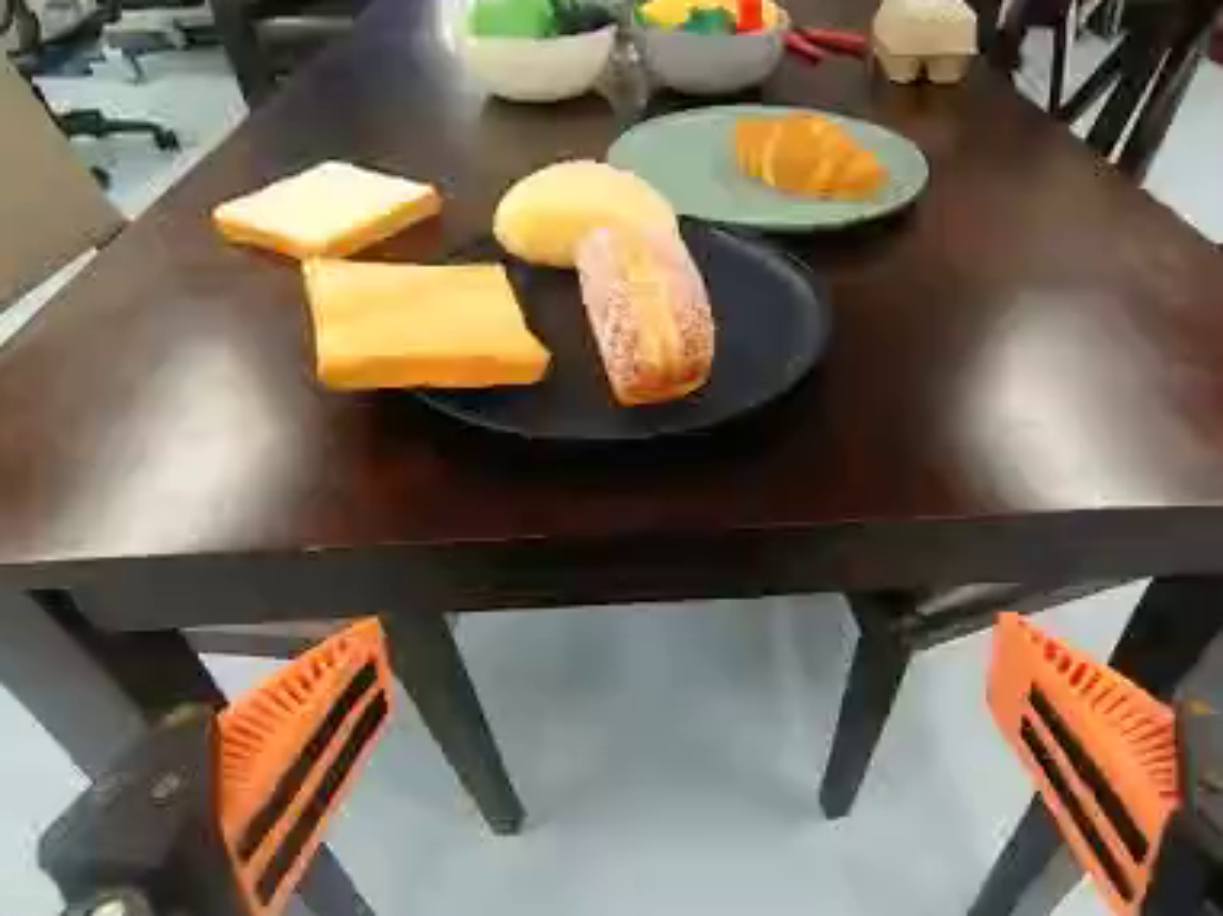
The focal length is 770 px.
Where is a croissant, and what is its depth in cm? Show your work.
Location: (808, 158)
Edge pixels: (737, 155), (872, 155)
Span in pixels = 872 − 737 = 135 px
Actual span ≈ 10.4 cm
Depth = focal length × actual span ÷ span in pixels = 770 × 10.4 ÷ 135 = 59.3 cm
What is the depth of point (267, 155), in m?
0.64
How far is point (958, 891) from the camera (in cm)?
84.7
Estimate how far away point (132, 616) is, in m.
0.34
